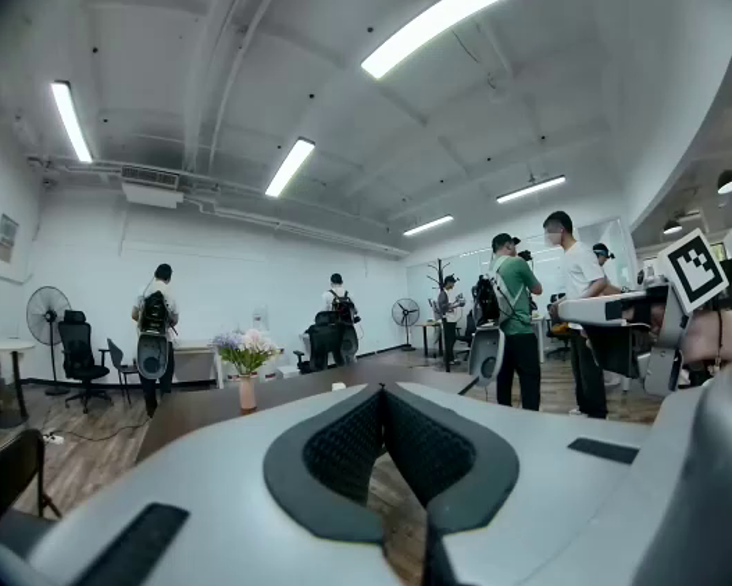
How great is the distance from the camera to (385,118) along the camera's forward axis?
2.33 meters

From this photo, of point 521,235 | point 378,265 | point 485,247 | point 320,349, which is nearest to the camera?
point 320,349

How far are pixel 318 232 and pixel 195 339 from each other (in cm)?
274.2

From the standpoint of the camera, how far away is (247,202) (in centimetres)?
326.0

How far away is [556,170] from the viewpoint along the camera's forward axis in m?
2.75

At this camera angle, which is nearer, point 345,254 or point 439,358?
point 439,358

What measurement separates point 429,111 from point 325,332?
126.82 inches

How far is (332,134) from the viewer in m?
2.53

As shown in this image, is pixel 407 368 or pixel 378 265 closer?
pixel 407 368

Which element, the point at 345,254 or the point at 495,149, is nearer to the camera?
the point at 495,149

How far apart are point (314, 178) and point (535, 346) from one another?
403.0 centimetres

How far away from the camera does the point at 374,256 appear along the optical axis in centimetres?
531.3

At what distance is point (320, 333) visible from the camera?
7.711ft

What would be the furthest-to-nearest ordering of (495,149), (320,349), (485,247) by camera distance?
(485,247) → (495,149) → (320,349)

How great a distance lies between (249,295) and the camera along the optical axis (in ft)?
10.88

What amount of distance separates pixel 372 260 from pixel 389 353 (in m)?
2.35

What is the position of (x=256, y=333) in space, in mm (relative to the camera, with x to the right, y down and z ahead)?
(-388, 147, 699)

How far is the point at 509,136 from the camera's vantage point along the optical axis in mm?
2442

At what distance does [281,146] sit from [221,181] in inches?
39.78

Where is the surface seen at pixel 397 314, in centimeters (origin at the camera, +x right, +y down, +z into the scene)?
(83.6, 57.2, 546.3)

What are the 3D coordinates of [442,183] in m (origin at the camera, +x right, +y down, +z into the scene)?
(1.579, -2.273, 3.880)

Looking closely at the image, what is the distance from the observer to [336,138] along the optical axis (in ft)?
8.60

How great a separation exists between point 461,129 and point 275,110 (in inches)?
104.03
